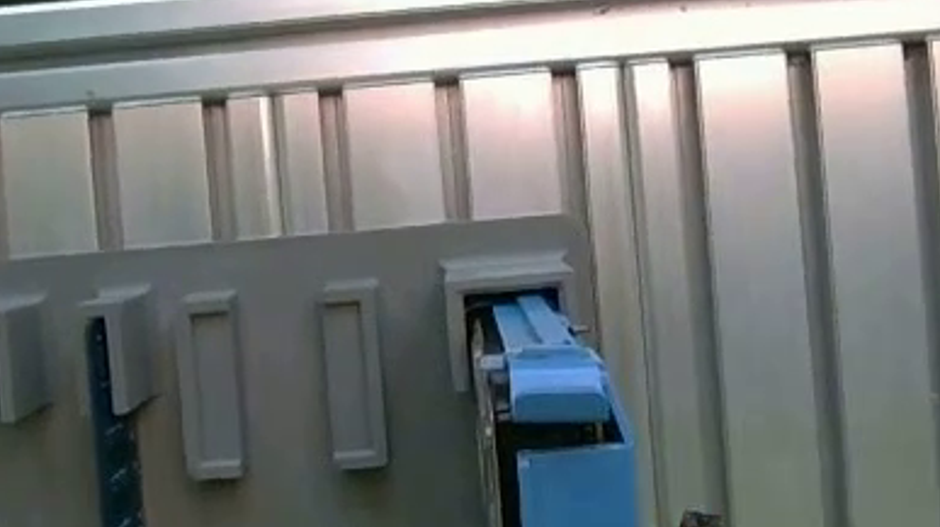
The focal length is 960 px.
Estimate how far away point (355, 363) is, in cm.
31.0
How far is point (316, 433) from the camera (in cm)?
31.5
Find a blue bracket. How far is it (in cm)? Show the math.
Position in the image: (576, 486)
Edge pixels: (519, 451), (632, 438)
Span in the image = sqrt((632 - 519)^2 + (451 - 438)^2) = 114 px
Physical span: about 2.1 cm
Distance from the camera = focal length * physical span / span in the image = 960 * 2.1 / 114 = 17.7 cm
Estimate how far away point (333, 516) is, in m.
0.316
